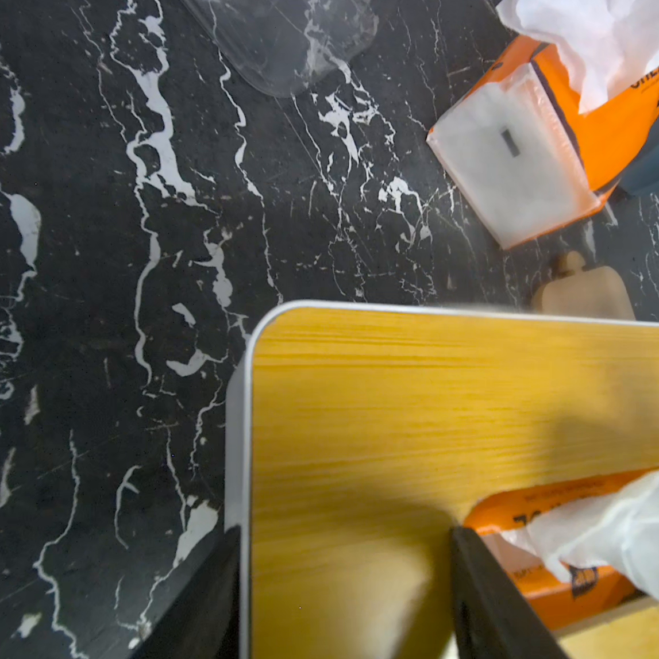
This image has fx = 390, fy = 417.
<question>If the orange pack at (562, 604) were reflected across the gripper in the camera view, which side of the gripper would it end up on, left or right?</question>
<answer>left</answer>
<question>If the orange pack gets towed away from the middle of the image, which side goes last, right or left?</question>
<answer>left</answer>
